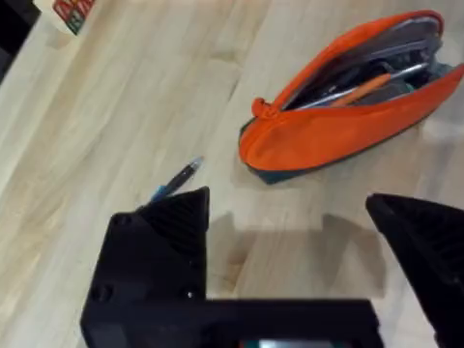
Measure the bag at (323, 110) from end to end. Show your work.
Actual size ≈ 23.4 cm
Edges: (241, 156), (441, 45)
Apparent size = √((441 − 241)² + (156 − 45)²) = 229 px
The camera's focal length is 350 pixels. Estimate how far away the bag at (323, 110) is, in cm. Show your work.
Depth = focal length × actual size / apparent size = 350 × 23.4 / 229 = 35.8 cm
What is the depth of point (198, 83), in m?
0.446
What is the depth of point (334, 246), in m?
0.370
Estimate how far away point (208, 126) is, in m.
0.429
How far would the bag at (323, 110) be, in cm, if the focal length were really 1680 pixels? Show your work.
Depth = focal length × actual size / apparent size = 1680 × 23.4 / 229 = 171.7 cm
